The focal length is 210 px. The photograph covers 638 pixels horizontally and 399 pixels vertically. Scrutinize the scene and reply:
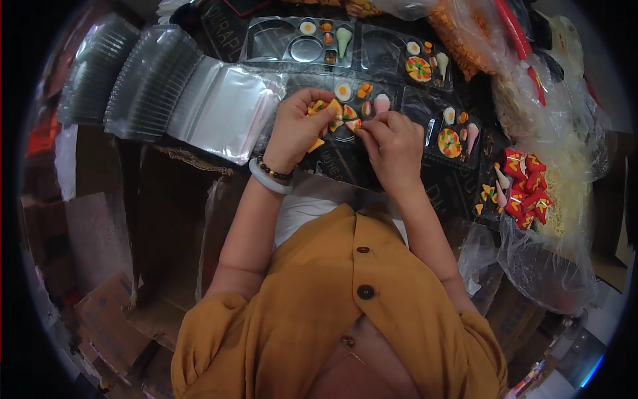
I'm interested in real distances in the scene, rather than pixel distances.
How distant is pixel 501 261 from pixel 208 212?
0.725 m

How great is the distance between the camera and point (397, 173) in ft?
0.831

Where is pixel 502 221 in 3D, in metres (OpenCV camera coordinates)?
(0.445, 0.058, 0.383)

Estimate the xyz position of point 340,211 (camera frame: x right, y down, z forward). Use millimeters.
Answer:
(23, 24, 412)

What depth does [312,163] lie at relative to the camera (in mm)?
336

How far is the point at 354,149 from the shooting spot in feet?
1.108

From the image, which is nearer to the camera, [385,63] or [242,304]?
[242,304]

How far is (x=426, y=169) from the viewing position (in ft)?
1.166

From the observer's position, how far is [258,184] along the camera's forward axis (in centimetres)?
25.5

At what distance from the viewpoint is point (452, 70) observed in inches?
12.51

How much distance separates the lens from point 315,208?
43.1cm

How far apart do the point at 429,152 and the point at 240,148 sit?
1.110ft

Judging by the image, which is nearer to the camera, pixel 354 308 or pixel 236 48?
pixel 354 308

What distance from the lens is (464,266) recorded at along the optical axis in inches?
25.22

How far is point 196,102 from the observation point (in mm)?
284

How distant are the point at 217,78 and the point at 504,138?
25.89 inches

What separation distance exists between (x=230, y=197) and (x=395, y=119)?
298 millimetres

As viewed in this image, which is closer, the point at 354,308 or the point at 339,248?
the point at 354,308

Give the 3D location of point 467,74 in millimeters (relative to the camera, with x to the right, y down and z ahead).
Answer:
(308, -279, 314)

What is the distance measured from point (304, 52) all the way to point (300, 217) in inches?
13.12

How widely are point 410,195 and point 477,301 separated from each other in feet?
2.963
